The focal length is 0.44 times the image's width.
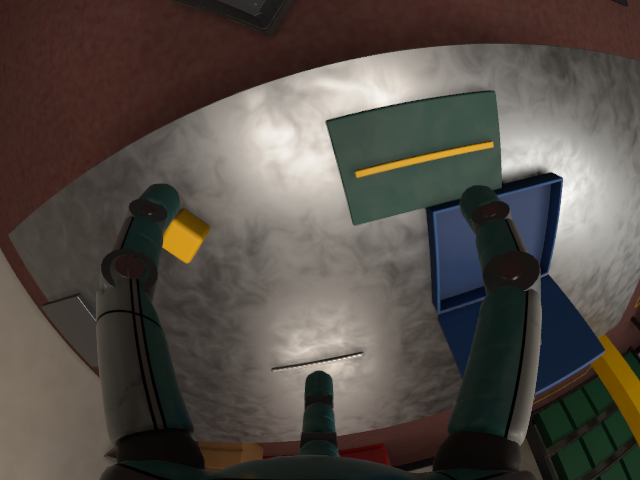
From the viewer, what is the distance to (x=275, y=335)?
21.84 inches

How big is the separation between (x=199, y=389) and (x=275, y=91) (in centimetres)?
76.3

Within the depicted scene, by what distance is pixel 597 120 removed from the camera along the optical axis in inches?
13.12

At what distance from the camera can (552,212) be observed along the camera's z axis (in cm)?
41.3

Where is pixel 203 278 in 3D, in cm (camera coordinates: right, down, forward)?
(-21.2, 7.0, 48.0)

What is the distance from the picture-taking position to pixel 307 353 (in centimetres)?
58.6

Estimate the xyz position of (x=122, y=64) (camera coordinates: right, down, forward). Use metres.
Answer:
(-0.904, -0.803, 0.886)

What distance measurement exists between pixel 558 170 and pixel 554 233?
4.87 inches

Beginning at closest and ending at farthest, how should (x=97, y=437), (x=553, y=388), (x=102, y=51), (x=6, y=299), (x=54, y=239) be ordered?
1. (x=54, y=239)
2. (x=102, y=51)
3. (x=6, y=299)
4. (x=97, y=437)
5. (x=553, y=388)

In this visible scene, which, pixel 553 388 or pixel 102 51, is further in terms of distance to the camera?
pixel 553 388

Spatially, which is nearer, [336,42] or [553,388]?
[336,42]

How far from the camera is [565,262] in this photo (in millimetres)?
500

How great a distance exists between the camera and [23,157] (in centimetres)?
100.8

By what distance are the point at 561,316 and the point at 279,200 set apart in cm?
55.7

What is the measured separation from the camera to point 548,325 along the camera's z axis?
0.381 m

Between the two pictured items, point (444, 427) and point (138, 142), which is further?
point (444, 427)

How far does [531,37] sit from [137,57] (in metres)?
1.865

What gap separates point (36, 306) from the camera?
63.35 inches

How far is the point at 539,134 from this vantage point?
360 millimetres

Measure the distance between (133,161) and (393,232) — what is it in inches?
17.25

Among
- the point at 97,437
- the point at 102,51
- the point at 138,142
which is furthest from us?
the point at 97,437

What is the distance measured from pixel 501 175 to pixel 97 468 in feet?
11.916

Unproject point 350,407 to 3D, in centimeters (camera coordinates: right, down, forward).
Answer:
(9.0, 49.4, 72.6)
